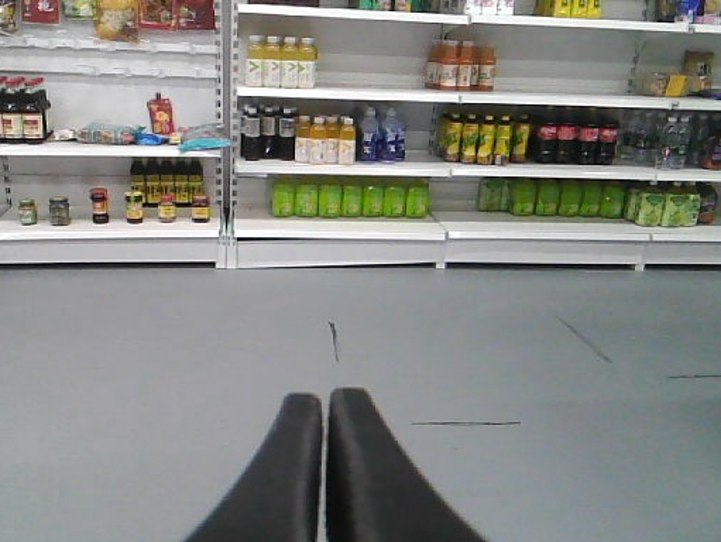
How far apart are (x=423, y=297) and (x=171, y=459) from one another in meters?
1.269

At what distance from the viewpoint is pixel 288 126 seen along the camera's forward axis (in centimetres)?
278.7

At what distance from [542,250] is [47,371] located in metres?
1.978

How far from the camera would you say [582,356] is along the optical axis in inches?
88.44

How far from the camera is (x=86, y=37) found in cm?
271.7

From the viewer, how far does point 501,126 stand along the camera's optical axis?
290.3 centimetres

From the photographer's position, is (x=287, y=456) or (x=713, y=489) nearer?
(x=287, y=456)

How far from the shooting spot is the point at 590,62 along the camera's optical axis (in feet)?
10.207

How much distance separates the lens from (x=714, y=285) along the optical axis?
116.30 inches

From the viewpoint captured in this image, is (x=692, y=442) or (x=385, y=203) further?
(x=385, y=203)

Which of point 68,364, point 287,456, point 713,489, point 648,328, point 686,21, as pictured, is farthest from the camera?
point 686,21

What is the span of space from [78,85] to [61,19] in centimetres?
25.7

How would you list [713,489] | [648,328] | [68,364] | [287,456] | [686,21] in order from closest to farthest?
[287,456], [713,489], [68,364], [648,328], [686,21]

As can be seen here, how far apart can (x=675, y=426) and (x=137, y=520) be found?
137.0cm

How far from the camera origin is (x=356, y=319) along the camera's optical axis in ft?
7.823

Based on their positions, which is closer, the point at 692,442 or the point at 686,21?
the point at 692,442

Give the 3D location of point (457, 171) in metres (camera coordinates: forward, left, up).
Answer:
(2.868, -0.396, 0.405)

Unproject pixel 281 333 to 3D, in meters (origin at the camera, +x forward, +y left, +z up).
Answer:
(2.246, 0.255, -0.204)

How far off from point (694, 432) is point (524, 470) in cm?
53.1

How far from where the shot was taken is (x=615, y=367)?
2.198 meters

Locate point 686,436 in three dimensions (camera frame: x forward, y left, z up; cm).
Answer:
(185.9, -83.3, -42.5)

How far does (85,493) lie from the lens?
1.466 meters

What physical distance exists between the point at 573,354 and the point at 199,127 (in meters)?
1.736
